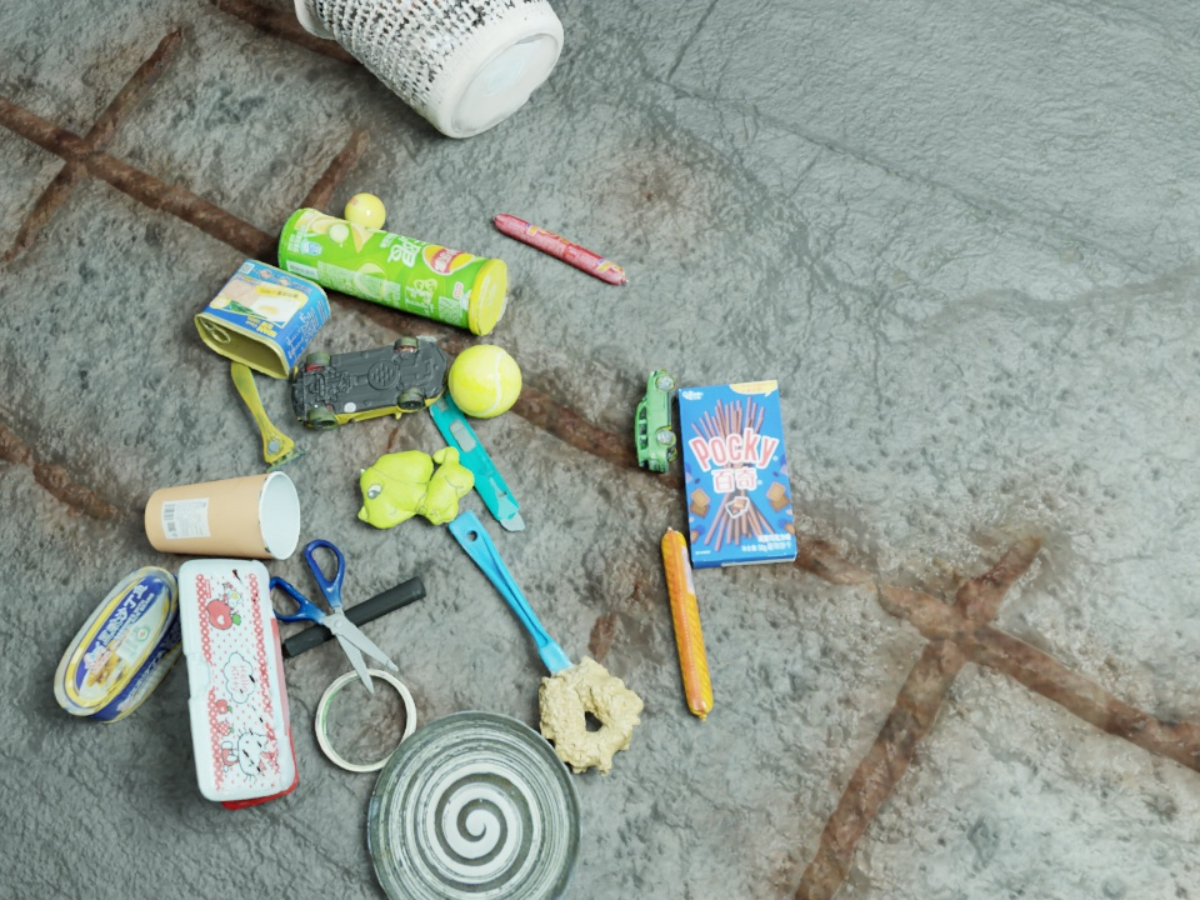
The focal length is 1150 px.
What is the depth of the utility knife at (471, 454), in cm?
103.2
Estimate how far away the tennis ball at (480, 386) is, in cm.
102.6
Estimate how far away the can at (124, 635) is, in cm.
102.2
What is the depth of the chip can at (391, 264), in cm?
108.1
